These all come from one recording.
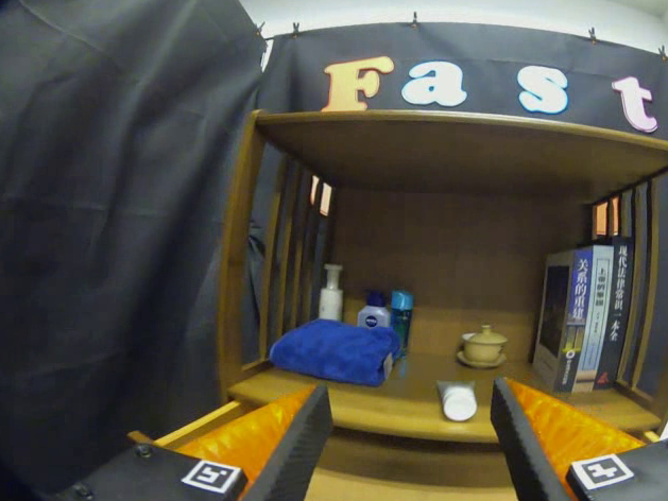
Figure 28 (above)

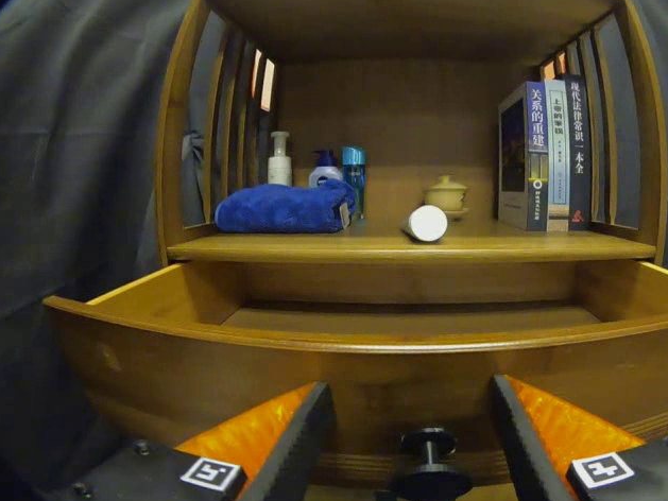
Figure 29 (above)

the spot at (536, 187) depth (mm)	415
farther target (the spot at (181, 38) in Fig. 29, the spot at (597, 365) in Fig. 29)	spot at (181, 38) in Fig. 29
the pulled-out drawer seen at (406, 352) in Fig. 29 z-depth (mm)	140
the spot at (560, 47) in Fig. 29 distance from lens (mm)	425
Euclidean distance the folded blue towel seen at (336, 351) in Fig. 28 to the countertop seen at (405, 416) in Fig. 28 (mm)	156
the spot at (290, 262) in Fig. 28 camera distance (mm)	572
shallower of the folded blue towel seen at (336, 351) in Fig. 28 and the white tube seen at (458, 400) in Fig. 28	white tube
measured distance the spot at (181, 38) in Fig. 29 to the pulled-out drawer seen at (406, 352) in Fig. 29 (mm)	468
